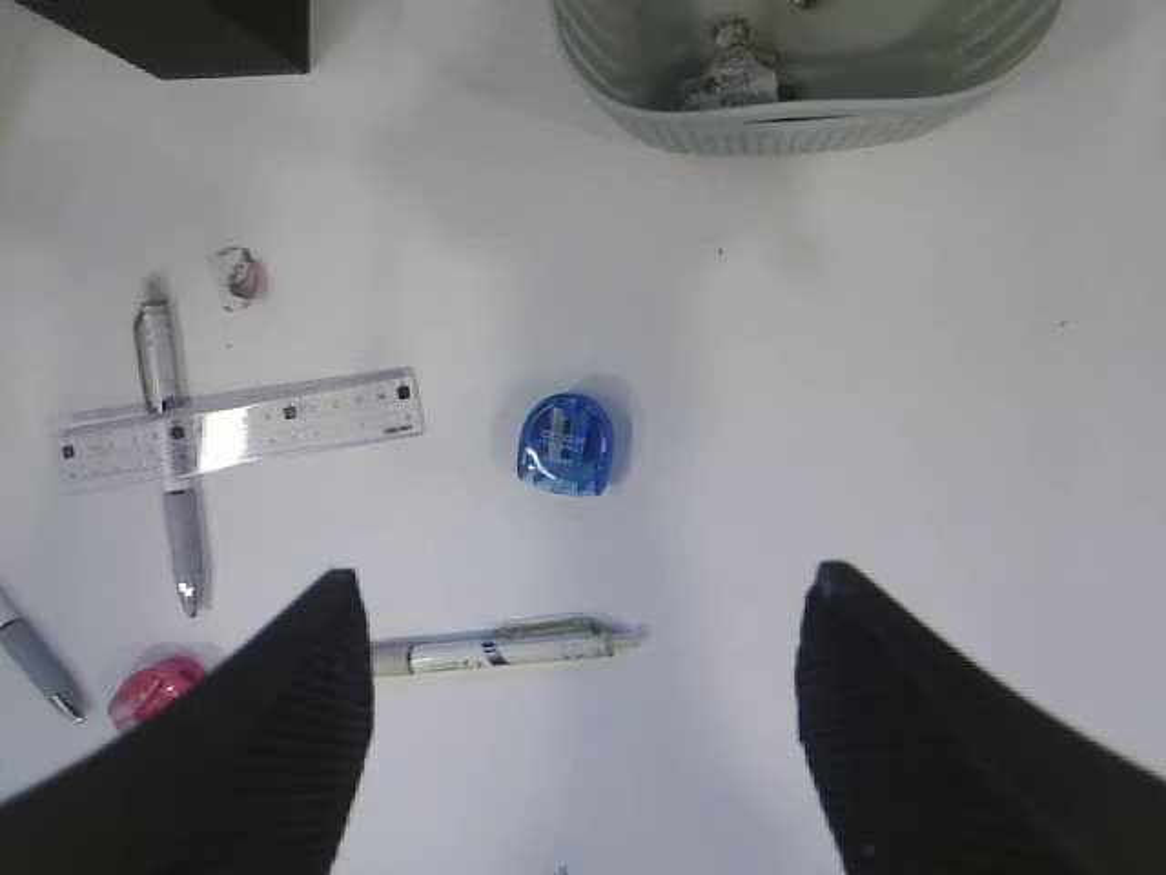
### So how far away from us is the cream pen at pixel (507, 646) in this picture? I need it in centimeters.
It's 36.3cm away.

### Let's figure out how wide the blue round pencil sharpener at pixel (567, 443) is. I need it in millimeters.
I'd estimate 37mm.

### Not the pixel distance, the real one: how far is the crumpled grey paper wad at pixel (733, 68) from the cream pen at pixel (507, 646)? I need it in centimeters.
Straight line: 24.3cm.

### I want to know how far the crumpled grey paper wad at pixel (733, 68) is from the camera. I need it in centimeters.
The camera is 33.9cm from the crumpled grey paper wad at pixel (733, 68).

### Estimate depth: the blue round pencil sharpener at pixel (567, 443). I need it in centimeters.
Around 34.9cm.

